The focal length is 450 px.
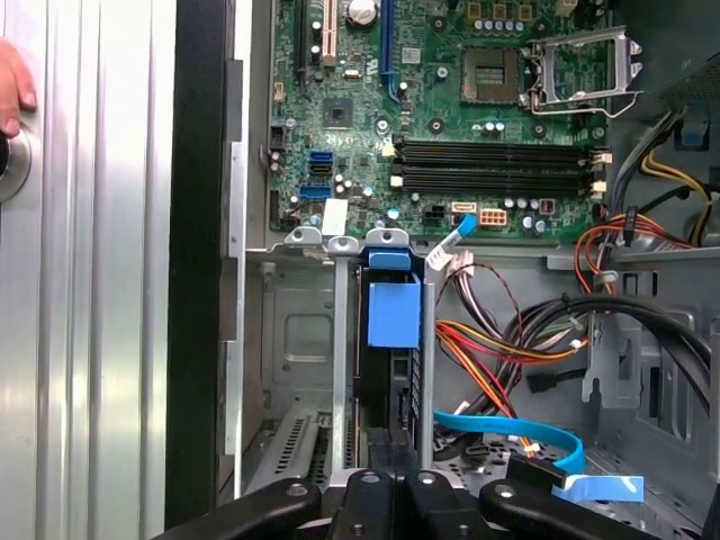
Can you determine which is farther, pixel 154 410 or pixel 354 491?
pixel 154 410

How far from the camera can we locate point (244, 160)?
0.171 metres

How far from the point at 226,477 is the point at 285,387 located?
16.3 centimetres

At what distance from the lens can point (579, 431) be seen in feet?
1.097

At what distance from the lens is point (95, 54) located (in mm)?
338

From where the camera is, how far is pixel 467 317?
0.330 m

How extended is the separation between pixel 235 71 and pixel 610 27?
293 millimetres

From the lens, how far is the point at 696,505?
22.9 cm

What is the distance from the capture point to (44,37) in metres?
0.337

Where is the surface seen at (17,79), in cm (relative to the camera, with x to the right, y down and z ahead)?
(-25.2, -14.4, 32.4)

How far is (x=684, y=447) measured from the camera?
23.9 centimetres

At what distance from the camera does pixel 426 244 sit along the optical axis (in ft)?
1.092

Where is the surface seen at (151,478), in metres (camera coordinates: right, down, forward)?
(-0.161, 0.156, 0.339)

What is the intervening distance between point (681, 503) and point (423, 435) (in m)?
0.164

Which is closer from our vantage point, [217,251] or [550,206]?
[217,251]

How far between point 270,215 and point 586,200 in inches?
9.00

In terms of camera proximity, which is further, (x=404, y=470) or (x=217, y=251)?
(x=217, y=251)
